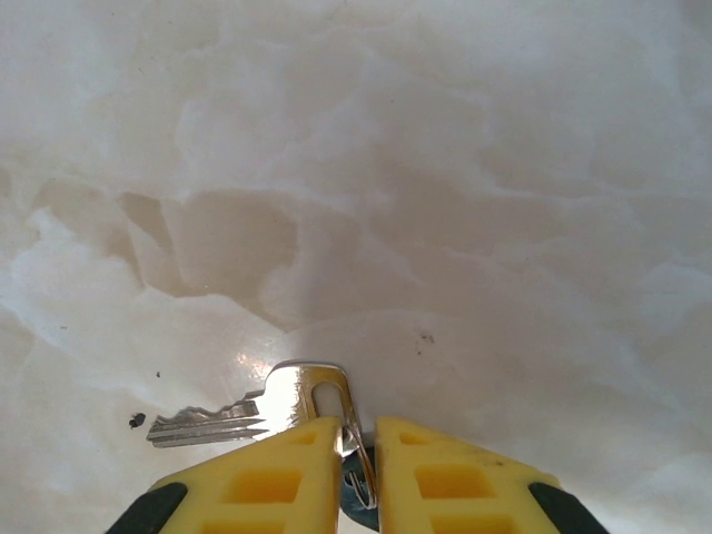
(1) what is distance of the spot at (348, 320) to the camera
Solution: around 9.5 centimetres
(2) What is the distance between the spot at (391, 191) and the spot at (620, 227), measured point to point?
Solution: around 4.5 centimetres
(3) Between the spot at (620, 227) and the spot at (45, 388), which is nearer the lens?
Solution: the spot at (620, 227)
(4) Find the distance between the spot at (391, 191) and the camera.
Solution: around 8.8 centimetres
